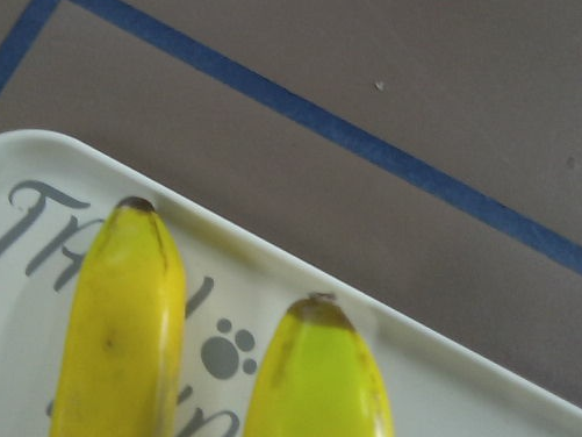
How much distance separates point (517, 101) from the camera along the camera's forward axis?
0.21 meters

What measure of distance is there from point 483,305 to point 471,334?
0.038 feet

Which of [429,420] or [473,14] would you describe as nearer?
[429,420]

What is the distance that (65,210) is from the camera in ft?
0.61

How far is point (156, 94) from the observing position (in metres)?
0.20

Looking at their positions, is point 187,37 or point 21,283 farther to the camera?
point 187,37

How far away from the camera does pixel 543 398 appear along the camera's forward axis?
188mm

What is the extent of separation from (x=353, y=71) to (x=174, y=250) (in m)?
0.10

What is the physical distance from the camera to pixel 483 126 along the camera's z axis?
20.8cm

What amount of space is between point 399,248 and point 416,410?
0.06m

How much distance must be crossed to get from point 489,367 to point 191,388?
10.1 cm

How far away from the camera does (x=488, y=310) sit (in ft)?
0.65

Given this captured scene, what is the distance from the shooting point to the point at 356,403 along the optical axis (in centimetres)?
13.6

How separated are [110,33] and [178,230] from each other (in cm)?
8.1

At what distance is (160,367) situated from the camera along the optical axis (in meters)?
0.15

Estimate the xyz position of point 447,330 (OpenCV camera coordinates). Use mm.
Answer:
(55, 40, 196)

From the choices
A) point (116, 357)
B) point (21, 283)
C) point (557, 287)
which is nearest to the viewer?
point (116, 357)

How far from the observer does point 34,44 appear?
7.73 inches

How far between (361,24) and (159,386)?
15.0cm

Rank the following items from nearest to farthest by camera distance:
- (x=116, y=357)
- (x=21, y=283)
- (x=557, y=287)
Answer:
1. (x=116, y=357)
2. (x=21, y=283)
3. (x=557, y=287)

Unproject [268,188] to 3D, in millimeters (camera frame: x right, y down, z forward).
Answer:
(-8, -11, 197)

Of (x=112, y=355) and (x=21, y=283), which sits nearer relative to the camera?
(x=112, y=355)

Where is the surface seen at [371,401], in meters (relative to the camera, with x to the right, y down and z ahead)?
(0.020, 0.046, 0.139)
